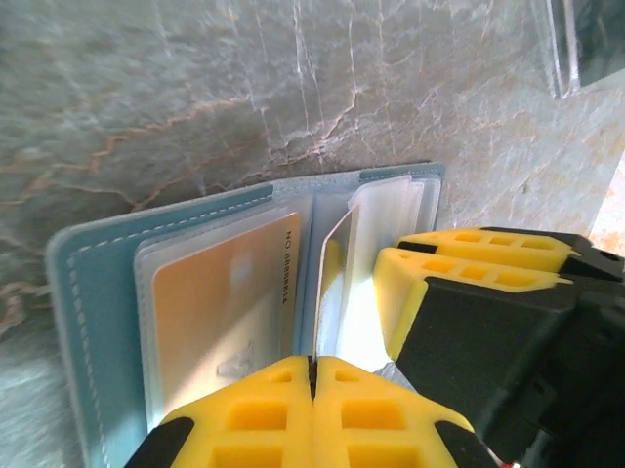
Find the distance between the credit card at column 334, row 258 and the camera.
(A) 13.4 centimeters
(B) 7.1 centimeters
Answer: A
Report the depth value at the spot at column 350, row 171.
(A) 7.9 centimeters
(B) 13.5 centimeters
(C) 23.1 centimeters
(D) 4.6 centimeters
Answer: B
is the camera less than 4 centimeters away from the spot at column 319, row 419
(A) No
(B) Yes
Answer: A
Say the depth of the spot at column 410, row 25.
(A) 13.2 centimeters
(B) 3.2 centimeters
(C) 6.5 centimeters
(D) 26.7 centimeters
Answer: A
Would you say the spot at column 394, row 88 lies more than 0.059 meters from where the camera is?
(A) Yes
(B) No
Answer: A
